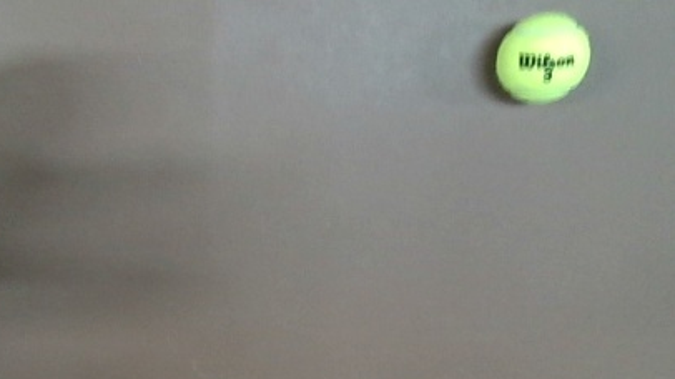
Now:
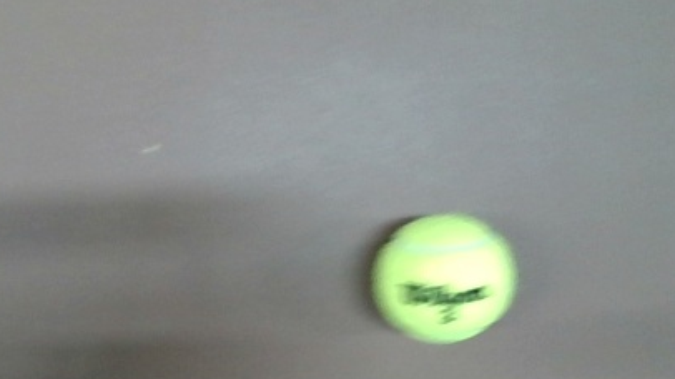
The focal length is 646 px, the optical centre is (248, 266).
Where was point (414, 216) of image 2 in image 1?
[527, 16]
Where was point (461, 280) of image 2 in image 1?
[557, 51]
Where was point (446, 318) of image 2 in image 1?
[546, 76]
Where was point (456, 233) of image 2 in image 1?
[556, 22]
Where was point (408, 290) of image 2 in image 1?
[521, 58]
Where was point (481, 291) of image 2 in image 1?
[569, 60]
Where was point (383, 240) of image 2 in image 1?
[505, 32]
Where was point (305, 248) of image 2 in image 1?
[446, 41]
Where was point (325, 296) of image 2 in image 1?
[456, 75]
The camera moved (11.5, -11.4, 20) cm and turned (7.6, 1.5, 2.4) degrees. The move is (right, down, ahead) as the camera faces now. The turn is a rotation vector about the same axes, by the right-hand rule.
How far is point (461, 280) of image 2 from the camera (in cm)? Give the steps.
In image 1: (557, 51)
Lens distortion: small
With the camera's turn undone = (557, 51) rotated by (-7.6, -1.5, -2.4) degrees = (519, 133)
Shift in y = 133 - 280 = -147 px
Pixels from centre = 133 - 266 = -133 px
Depth = (focal length * move down - pixels from centre * move ahead) / shift = (646 * (-11.4) - (-133) * 20) / (-147) = (-7364.4 - (-2660)) / (-147) = -4704.4 / (-147) = 32.0 cm
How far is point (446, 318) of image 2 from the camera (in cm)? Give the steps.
In image 1: (546, 76)
Lens distortion: small
With the camera's turn undone = (546, 76) rotated by (-7.6, -1.5, -2.4) degrees = (511, 156)
Shift in y = 156 - 318 = -162 px
Pixels from centre = 156 - 266 = -110 px
Depth = (focal length * move down - pixels from centre * move ahead) / shift = (646 * (-11.4) - (-110) * 20) / (-162) = (-7364.4 - (-2200)) / (-162) = -5164.4 / (-162) = 31.9 cm
